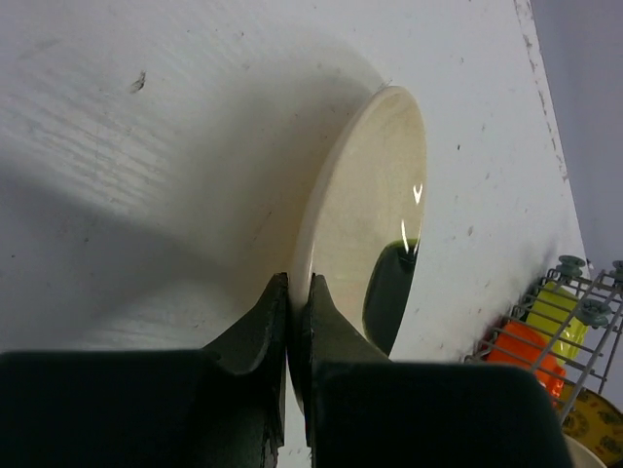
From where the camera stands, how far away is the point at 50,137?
0.103 meters

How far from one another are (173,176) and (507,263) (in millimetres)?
364

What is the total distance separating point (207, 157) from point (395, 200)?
114 mm

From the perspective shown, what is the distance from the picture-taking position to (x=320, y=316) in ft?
0.327

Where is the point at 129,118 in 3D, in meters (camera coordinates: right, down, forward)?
(-0.057, -0.036, 0.115)

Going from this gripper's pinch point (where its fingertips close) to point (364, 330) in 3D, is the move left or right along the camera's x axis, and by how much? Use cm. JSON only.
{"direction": "right", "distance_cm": 3.5}

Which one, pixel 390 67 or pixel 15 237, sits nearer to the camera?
pixel 15 237

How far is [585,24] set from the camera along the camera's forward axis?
1.010ft

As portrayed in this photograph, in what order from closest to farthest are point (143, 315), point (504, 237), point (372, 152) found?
point (143, 315)
point (372, 152)
point (504, 237)

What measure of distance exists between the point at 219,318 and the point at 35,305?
0.065 meters

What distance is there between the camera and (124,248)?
0.124m

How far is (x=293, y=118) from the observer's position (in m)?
0.157

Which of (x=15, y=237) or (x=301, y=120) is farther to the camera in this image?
(x=301, y=120)

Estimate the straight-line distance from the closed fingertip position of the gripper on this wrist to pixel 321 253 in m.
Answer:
0.041

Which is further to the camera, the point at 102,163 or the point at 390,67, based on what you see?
the point at 390,67

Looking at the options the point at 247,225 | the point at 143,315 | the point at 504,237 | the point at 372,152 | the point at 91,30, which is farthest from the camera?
the point at 504,237

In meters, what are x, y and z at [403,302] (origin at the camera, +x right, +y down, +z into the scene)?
(0.054, 0.041, 0.240)

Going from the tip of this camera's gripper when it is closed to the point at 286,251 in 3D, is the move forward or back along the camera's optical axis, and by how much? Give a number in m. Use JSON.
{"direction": "forward", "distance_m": 0.026}

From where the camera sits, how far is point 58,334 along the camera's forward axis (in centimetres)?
11.7

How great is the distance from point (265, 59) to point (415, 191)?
0.116 meters

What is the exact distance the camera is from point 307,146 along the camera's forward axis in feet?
0.543

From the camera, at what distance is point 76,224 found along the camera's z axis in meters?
0.113

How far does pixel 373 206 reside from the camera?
0.665ft

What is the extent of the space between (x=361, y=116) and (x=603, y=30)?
0.896 feet

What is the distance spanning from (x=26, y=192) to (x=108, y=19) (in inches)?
2.08

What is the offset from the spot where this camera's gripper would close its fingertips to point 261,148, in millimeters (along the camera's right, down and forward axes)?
(-14, -59, 2)

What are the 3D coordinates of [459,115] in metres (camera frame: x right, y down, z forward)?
(0.093, -0.080, 0.248)
